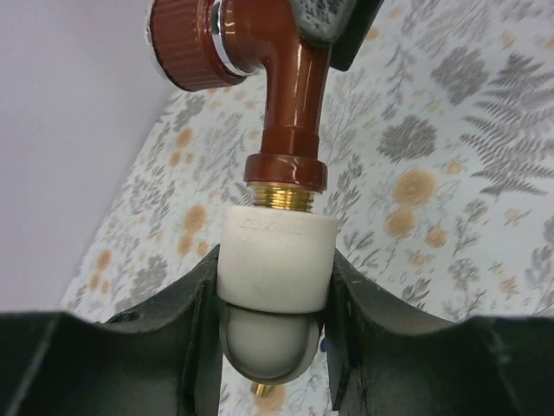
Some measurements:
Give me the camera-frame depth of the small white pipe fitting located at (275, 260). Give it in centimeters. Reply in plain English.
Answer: Along the camera's viewing axis, the small white pipe fitting located at (275, 260) is 9.9 cm out.
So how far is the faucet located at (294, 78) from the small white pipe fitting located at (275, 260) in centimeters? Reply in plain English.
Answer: A straight line from the faucet located at (294, 78) to the small white pipe fitting located at (275, 260) would be 5.7 cm long.
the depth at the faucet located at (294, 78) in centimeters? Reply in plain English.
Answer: The camera sees the faucet located at (294, 78) at a depth of 10.7 cm.
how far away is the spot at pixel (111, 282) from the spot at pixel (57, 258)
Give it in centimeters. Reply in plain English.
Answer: The Euclidean distance from the spot at pixel (57, 258) to the spot at pixel (111, 282) measures 13.3 cm.
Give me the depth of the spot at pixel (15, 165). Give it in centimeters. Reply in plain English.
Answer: The scene depth at the spot at pixel (15, 165) is 52.9 cm.
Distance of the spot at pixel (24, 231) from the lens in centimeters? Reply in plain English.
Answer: The spot at pixel (24, 231) has a depth from the camera of 56.2 cm.
